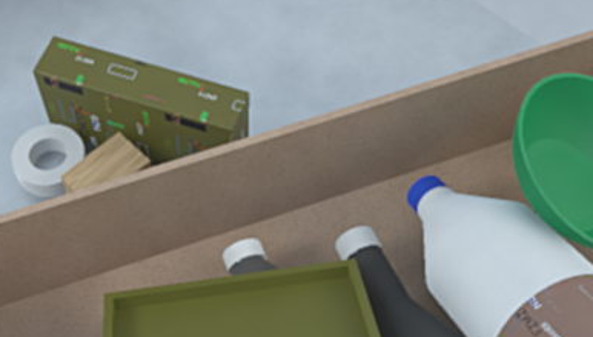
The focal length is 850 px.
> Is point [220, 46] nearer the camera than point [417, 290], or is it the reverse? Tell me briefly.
Should be point [417, 290].
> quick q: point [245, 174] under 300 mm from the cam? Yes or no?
no
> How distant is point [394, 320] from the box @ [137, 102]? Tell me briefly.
Estimated: 249 mm.
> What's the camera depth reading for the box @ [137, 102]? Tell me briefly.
Around 637 mm.
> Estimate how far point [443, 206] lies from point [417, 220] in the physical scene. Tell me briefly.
Just about 91 mm.
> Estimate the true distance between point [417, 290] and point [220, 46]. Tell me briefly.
roughly 287 mm
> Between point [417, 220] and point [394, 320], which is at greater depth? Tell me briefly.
Point [417, 220] is the more distant one.
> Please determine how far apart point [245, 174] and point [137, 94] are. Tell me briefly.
They're about 107 mm apart.
